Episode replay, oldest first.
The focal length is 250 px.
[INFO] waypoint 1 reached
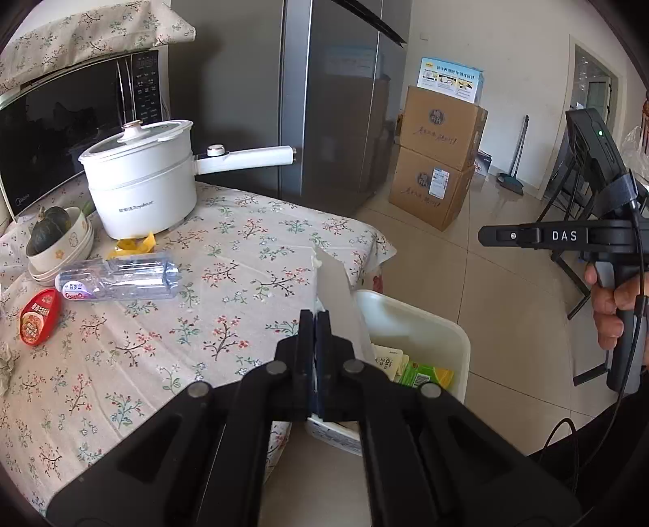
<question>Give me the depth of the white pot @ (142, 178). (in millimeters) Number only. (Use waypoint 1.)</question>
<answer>311</answer>
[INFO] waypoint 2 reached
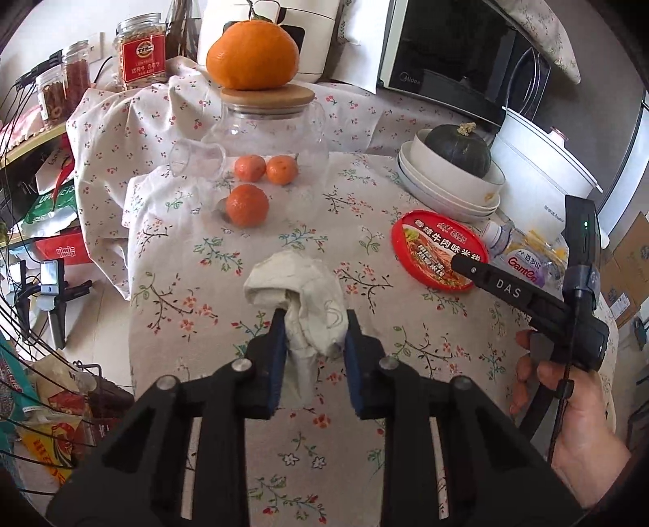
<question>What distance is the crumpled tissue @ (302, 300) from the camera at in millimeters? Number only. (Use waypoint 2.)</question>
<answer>104</answer>
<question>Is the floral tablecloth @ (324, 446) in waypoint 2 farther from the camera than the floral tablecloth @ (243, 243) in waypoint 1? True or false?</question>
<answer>False.</answer>
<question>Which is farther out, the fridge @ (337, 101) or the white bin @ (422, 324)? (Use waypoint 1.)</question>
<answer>fridge</answer>
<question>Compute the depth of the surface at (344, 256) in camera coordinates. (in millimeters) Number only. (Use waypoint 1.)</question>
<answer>377</answer>
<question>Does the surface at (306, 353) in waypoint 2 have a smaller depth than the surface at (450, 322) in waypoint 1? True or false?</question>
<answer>True.</answer>
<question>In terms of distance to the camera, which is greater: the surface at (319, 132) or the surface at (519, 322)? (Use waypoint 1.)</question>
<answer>surface at (519, 322)</answer>
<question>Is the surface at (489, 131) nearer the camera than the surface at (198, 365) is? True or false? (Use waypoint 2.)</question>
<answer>False.</answer>
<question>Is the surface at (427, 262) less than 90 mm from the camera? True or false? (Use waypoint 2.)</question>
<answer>False.</answer>
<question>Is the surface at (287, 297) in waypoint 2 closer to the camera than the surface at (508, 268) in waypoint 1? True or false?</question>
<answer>True.</answer>
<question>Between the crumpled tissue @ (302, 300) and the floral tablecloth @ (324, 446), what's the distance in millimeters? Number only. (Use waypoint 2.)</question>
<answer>104</answer>
